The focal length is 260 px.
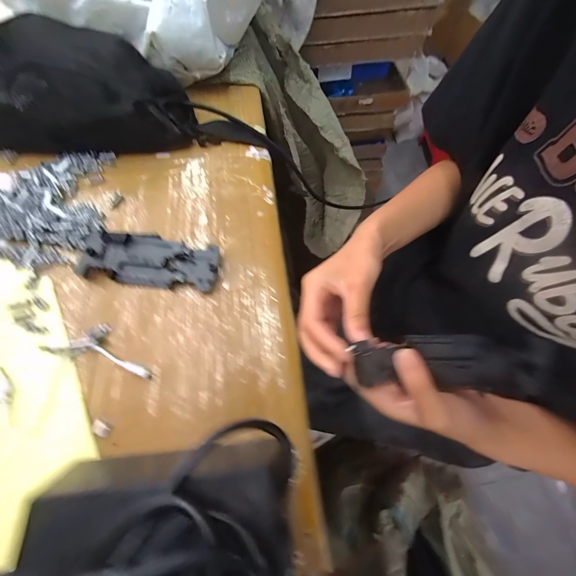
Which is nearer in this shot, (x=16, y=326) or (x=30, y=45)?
(x=16, y=326)

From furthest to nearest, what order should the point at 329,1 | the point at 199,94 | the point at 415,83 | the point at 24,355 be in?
1. the point at 415,83
2. the point at 329,1
3. the point at 199,94
4. the point at 24,355

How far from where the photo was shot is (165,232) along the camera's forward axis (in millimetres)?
265

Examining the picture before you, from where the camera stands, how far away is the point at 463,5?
1385mm

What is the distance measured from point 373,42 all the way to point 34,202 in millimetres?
845

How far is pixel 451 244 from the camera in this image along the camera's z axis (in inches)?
12.64

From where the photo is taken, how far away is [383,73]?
809mm

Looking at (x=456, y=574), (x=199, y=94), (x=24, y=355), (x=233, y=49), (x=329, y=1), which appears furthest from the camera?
(x=329, y=1)

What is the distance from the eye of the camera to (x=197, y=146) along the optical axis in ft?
1.034

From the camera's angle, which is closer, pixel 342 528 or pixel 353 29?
pixel 342 528

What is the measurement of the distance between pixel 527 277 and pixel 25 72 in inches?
19.68

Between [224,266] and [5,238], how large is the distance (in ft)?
0.707

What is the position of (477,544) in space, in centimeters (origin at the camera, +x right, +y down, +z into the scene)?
(38.8, 52.4, 54.1)

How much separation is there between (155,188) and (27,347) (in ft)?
0.608

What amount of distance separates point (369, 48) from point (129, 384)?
3.050 ft

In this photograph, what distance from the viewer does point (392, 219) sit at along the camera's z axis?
27.7 cm

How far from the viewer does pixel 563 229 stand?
195 millimetres

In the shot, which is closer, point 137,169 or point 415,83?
point 137,169

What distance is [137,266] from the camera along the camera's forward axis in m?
0.244

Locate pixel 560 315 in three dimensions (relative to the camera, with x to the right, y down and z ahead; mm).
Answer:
(208, 21, 202)

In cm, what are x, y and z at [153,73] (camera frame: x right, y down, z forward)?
(-15.9, -25.4, 31.3)

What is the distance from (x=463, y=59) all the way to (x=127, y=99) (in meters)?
0.349

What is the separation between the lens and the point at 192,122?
0.312 meters
